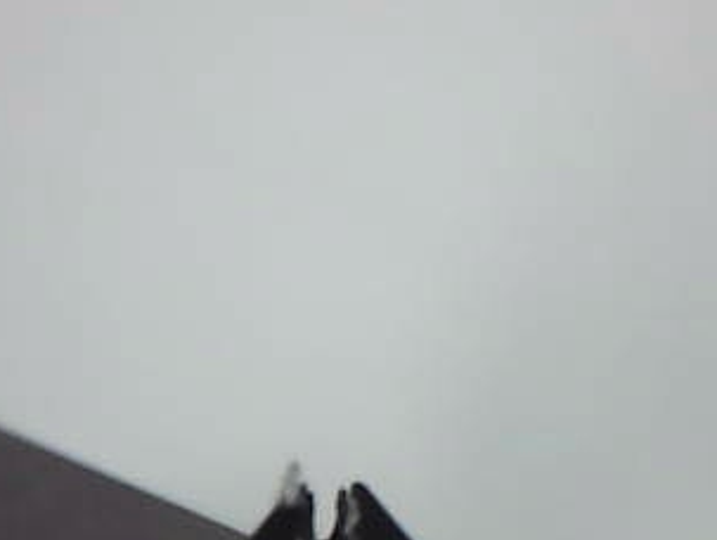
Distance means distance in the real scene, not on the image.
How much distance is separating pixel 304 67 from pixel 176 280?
176mm

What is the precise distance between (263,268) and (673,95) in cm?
32.6

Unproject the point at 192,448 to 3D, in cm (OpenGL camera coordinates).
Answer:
(-12.6, -13.6, -81.1)

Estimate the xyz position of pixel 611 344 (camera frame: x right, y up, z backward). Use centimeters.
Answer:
(20.0, -5.9, -85.5)

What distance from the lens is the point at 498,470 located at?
872mm

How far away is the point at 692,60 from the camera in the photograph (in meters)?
0.791

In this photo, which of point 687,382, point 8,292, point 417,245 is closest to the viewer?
point 8,292

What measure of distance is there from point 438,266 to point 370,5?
0.648 feet

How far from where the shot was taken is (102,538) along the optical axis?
72.3 cm

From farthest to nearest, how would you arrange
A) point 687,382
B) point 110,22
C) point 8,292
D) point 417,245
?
point 687,382, point 417,245, point 8,292, point 110,22

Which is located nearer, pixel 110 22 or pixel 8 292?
pixel 110 22

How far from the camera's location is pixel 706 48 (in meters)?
0.790

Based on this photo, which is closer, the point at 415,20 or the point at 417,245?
the point at 415,20

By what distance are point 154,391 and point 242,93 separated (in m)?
0.230

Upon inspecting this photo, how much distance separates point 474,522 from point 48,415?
0.352 m

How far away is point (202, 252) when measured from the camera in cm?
75.9

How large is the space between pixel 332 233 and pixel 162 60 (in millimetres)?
171

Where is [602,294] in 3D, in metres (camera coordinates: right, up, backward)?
(0.188, -0.019, -0.838)

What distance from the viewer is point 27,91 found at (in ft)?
2.291

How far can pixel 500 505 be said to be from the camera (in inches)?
34.82

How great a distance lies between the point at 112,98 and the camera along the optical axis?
711mm

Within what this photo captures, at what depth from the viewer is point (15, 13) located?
0.682 meters

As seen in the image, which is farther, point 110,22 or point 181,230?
point 181,230
